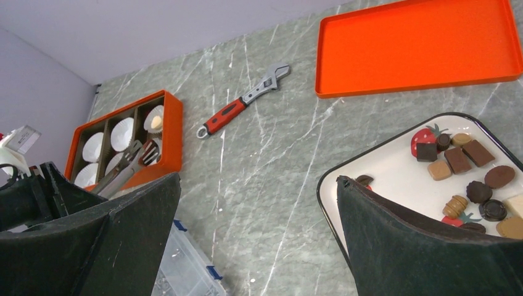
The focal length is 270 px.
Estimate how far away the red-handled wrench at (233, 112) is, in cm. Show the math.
Actual size ≈ 24.7 cm
Endpoints: (204, 138), (288, 65)
Size in pixels = √((288 − 204)² + (138 − 65)²) = 111 px
Depth = focal length × actual size ÷ size in pixels = 270 × 24.7 ÷ 111 = 60.1 cm
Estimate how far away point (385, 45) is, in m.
0.516
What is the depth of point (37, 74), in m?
0.771
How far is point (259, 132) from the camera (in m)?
0.555
